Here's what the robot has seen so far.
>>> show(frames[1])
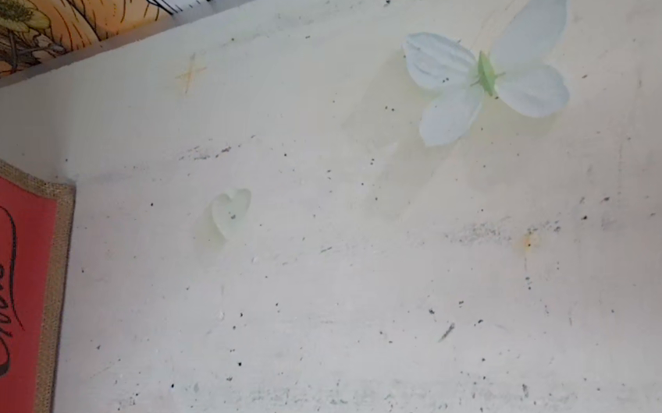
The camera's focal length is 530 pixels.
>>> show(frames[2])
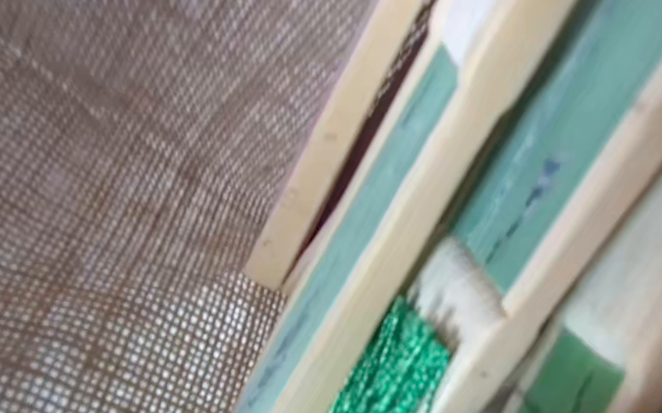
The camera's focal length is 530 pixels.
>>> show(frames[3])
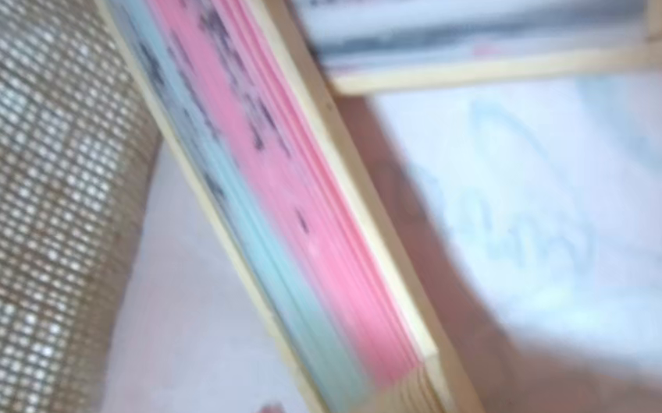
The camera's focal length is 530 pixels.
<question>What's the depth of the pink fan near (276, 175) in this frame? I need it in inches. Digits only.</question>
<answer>4.4</answer>
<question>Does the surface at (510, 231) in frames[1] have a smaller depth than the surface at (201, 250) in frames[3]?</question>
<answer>no</answer>
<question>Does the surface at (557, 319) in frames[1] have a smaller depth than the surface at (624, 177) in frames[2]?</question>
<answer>no</answer>
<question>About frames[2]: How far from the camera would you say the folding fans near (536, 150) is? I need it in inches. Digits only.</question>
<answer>3.2</answer>
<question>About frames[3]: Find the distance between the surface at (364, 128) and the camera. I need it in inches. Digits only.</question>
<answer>4.7</answer>
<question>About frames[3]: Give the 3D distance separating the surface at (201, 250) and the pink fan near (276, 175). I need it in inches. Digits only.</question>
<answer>1.3</answer>
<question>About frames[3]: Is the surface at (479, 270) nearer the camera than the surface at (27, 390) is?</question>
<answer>yes</answer>
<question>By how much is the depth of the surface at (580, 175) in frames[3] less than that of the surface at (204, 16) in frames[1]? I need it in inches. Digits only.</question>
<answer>16.4</answer>
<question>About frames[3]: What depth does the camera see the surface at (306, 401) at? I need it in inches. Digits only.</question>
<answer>4.2</answer>
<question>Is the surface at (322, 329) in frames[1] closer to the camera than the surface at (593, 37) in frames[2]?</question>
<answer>no</answer>
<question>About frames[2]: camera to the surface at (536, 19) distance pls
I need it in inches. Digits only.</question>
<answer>3.3</answer>
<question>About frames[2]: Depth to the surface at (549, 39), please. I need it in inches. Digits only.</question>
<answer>3.3</answer>
